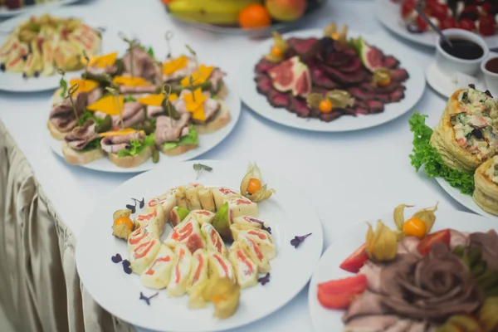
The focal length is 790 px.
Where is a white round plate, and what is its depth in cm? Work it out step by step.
Pixel: (163, 158)
Edges: (60, 156), (234, 126)
Span in the image = sqrt((234 - 60)^2 + (156 - 126)^2) = 177 px
Actual span ≈ 26.5 cm
Depth = focal length * actual span / span in the image = 790 * 26.5 / 177 = 118.3 cm
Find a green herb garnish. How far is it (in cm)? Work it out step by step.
Pixel: (434, 157)
Edges: (408, 119), (466, 194)
Span in the image = sqrt((466 - 408)^2 + (194 - 119)^2) = 95 px
Actual span ≈ 13.2 cm
Depth = focal length * actual span / span in the image = 790 * 13.2 / 95 = 109.8 cm
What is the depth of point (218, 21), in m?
1.459
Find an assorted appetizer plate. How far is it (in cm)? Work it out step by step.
Pixel: (343, 120)
Edges: (240, 90), (424, 85)
Span in the image = sqrt((424 - 240)^2 + (90 - 85)^2) = 184 px
Actual span ≈ 29.2 cm
Depth = focal length * actual span / span in the image = 790 * 29.2 / 184 = 125.4 cm
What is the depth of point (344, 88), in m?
1.251
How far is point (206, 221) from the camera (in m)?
1.019
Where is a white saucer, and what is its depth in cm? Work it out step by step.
Pixel: (448, 83)
Edges: (427, 78), (485, 87)
Span in the image = sqrt((485 - 427)^2 + (87 - 78)^2) = 59 px
Actual span ≈ 9.6 cm
Depth = focal length * actual span / span in the image = 790 * 9.6 / 59 = 128.5 cm
